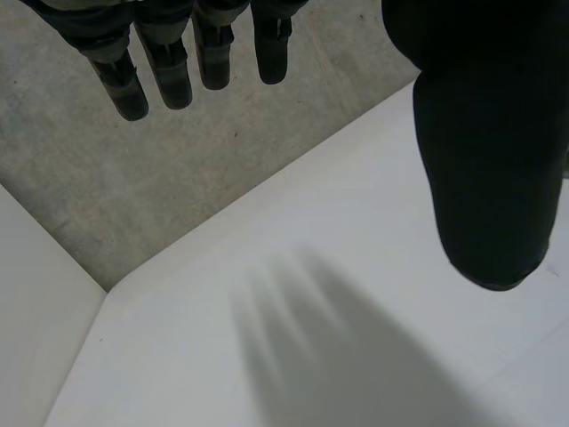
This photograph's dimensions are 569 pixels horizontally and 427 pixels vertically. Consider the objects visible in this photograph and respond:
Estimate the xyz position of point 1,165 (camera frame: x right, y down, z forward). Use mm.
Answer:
(-454, -81, 552)

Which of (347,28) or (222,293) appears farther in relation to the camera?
(347,28)

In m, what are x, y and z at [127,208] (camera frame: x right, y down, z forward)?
(-0.280, -0.014, 0.616)

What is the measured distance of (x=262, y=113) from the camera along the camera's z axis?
0.632 metres

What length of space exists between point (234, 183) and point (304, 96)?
207 millimetres

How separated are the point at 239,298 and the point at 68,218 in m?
0.426

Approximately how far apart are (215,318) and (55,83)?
47.3cm

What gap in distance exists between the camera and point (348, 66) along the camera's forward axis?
2.128 ft

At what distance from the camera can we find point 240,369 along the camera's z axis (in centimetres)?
25.0

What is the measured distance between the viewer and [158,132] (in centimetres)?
59.7

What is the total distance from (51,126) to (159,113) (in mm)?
169

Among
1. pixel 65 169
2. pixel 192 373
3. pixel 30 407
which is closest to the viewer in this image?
pixel 192 373

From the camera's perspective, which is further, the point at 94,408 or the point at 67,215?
the point at 67,215

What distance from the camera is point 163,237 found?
0.645 metres

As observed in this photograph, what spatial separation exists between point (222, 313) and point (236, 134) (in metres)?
0.385

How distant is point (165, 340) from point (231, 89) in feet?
1.421

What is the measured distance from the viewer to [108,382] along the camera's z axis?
0.343m

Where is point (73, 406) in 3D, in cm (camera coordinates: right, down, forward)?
(-21.1, 18.9, 34.4)

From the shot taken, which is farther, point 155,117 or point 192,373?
point 155,117

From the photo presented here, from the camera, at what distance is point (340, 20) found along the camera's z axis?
2.044ft

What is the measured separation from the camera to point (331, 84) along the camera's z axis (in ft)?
2.128

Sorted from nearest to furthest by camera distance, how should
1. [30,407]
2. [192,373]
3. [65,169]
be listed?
[192,373] < [30,407] < [65,169]

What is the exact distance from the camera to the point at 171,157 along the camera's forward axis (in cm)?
61.2
